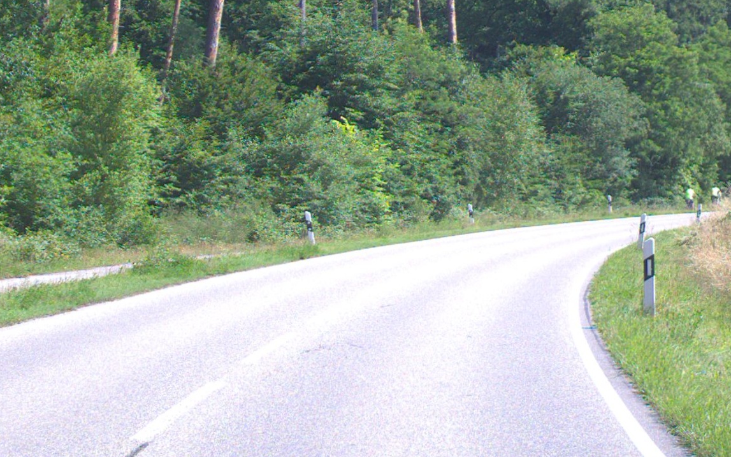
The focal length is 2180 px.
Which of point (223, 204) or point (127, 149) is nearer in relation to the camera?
point (127, 149)

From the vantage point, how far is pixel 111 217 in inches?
2319

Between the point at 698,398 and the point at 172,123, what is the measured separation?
185 feet

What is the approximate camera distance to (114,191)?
61.4m

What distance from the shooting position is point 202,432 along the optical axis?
13.5 meters

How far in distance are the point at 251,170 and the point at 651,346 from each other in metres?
57.1

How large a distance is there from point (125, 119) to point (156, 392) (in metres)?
45.9

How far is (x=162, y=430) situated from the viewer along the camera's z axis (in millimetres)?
13500

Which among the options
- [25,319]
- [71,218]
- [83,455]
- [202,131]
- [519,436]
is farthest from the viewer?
[202,131]

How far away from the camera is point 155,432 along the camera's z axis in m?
13.4

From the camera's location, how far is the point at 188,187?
75838mm

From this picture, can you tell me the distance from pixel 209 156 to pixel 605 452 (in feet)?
209

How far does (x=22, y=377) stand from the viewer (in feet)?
55.0

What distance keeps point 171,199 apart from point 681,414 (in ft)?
186

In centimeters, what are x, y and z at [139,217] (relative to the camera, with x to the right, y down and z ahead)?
(-638, -31, 6158)

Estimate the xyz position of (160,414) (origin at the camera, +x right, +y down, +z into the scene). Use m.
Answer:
(-1.35, 1.22, 14.40)

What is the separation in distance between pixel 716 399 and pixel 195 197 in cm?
6224

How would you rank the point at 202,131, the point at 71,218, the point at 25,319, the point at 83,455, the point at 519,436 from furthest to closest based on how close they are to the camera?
the point at 202,131 → the point at 71,218 → the point at 25,319 → the point at 519,436 → the point at 83,455

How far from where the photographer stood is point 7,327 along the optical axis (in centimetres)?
2268

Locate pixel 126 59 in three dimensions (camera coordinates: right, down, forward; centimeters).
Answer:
(-672, -472, 6133)

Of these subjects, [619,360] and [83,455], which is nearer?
[83,455]

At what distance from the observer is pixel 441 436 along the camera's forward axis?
44.1 ft

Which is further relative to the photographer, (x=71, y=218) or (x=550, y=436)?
(x=71, y=218)
